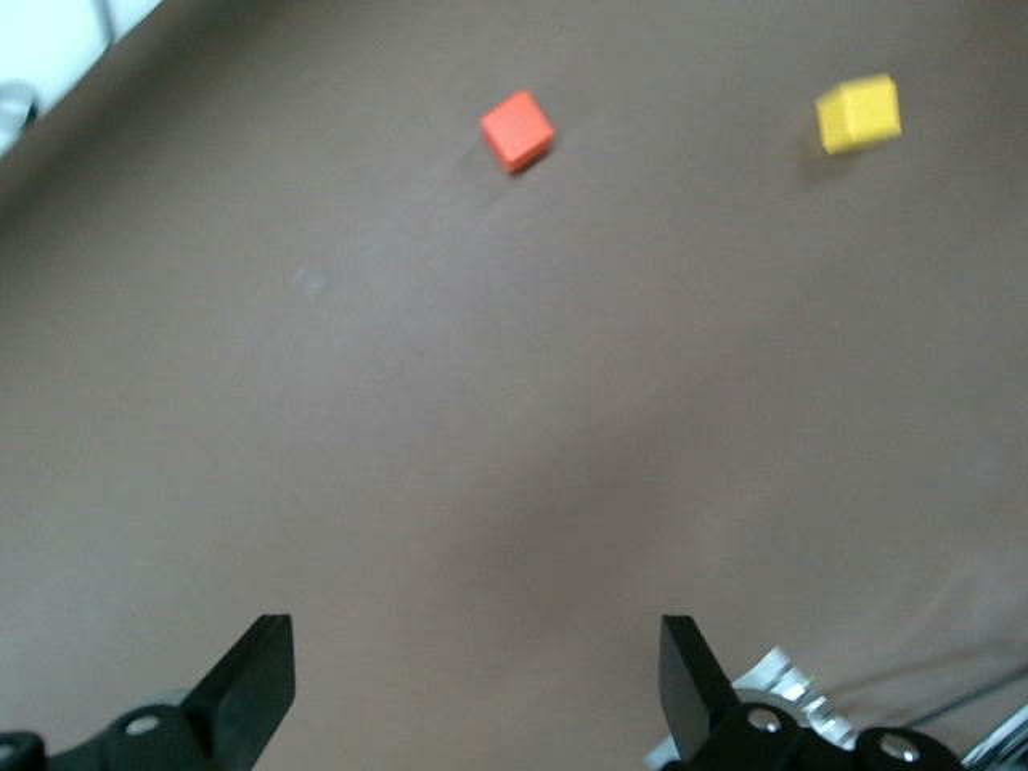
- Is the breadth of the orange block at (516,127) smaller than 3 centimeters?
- No
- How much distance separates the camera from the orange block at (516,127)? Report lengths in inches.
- Around 22.6 inches
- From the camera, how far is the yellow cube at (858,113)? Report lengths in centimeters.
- Around 59.1 centimeters
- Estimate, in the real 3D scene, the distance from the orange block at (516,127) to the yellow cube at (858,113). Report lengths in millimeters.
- Around 329 millimeters
